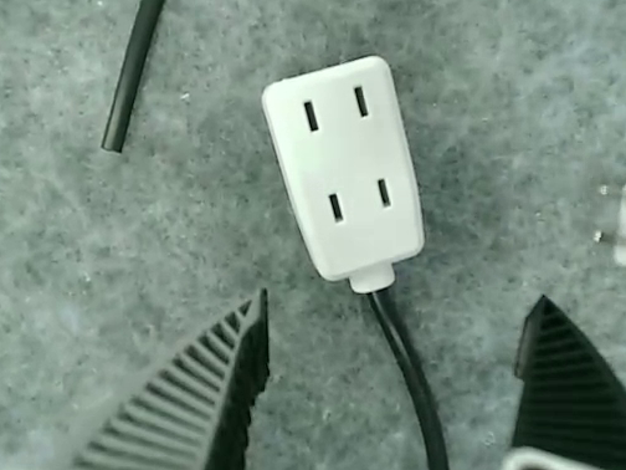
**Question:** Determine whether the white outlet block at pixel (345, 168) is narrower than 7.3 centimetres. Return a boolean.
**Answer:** True

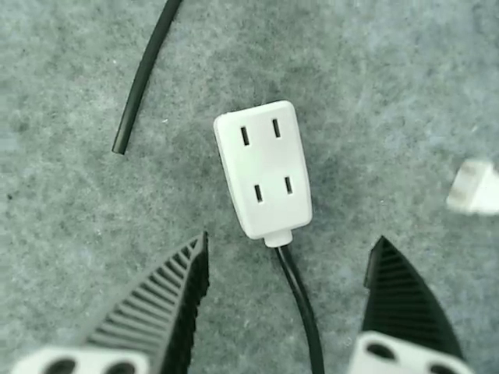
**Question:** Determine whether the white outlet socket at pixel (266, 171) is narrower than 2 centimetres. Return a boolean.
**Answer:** False

